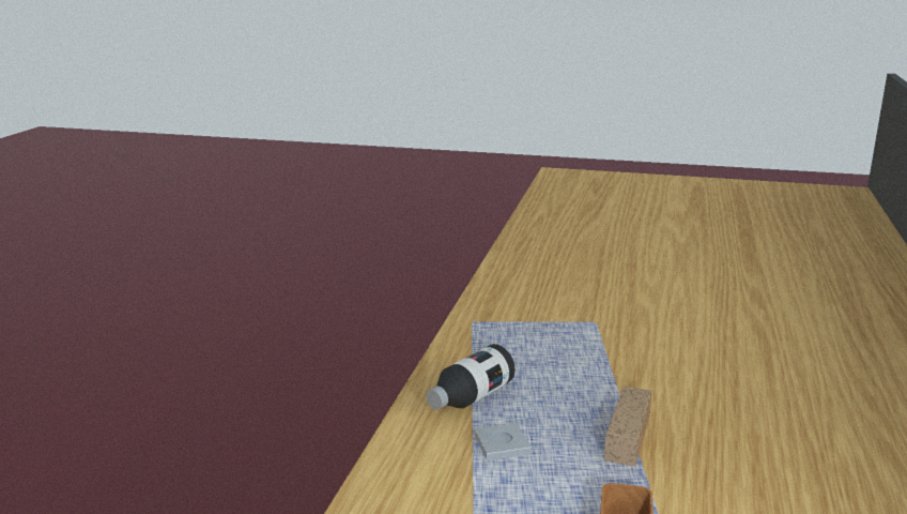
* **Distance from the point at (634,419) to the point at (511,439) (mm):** 164
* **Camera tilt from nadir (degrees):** 69
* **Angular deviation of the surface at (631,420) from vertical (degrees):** 90
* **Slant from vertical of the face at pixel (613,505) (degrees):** 0
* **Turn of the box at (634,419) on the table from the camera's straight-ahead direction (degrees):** 20
